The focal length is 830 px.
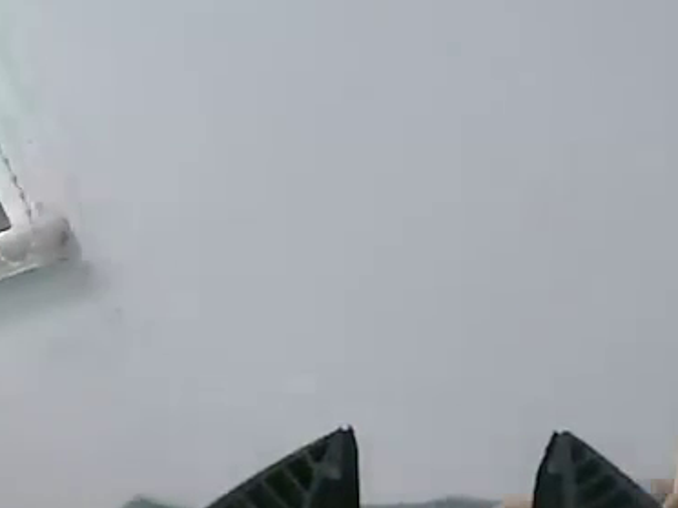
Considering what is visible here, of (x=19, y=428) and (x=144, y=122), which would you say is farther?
(x=19, y=428)

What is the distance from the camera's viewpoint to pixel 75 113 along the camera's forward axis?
0.70 meters

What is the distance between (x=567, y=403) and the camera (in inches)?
22.15

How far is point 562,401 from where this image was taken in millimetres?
564

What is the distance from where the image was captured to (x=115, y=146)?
689 mm

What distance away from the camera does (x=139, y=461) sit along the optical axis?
842mm

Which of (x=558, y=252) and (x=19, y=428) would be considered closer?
(x=558, y=252)

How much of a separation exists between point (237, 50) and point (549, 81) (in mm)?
226

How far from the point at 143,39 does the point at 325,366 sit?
285mm

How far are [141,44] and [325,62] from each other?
160mm

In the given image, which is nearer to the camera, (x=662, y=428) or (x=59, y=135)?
(x=662, y=428)

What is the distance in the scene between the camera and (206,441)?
777 millimetres

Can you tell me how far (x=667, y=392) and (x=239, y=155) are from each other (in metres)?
0.35

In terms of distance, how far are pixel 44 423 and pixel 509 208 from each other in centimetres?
59.7

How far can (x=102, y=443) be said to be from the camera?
86.0 cm

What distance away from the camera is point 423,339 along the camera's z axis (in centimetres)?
60.5

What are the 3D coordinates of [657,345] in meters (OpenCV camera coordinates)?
(0.202, 0.058, 0.513)

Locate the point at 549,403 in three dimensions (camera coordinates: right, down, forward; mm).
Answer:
(148, 105, 570)

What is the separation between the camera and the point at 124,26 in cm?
63.6

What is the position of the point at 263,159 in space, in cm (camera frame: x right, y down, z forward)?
(-5.6, -7.0, 62.0)

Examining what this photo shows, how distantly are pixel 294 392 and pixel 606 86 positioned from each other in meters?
0.36
